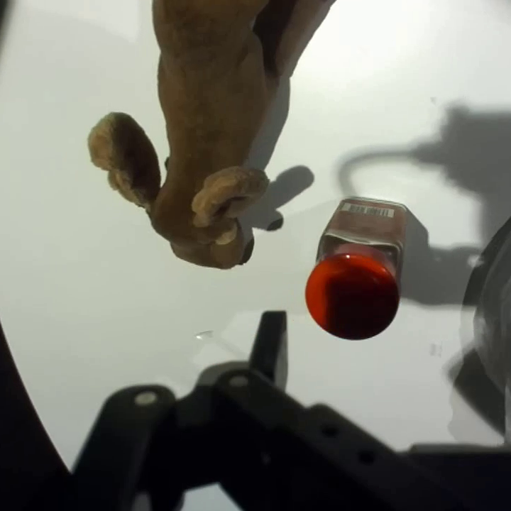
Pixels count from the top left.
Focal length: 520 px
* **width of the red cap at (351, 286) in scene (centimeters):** 4
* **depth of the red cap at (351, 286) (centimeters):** 24
